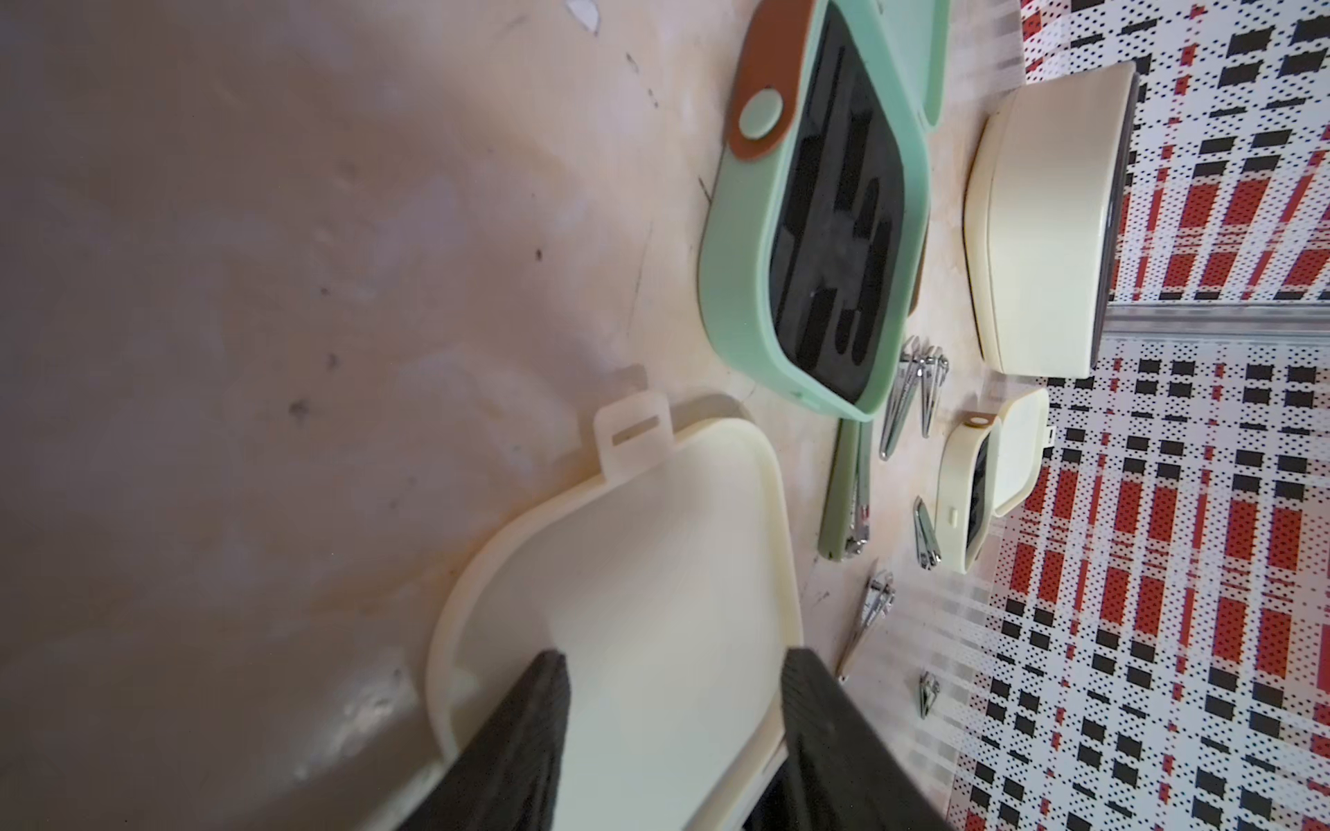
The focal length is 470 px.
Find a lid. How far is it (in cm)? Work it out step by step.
Pixel: (1027, 434)
Edge pixels: (1018, 504), (1028, 393)
Size in pixels = √((1028 - 1018)² + (504 - 393)²) = 111 px
Actual size ≈ 11.1 cm
Distance = focal length × actual size / size in pixels = 470 × 11.1 / 111 = 47.0 cm
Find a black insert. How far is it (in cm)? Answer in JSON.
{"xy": [838, 232], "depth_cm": 15.7}
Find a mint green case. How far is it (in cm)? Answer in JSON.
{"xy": [745, 347], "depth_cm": 12.4}
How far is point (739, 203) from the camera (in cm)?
11.5
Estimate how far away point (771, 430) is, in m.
0.161
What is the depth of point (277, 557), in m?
0.066
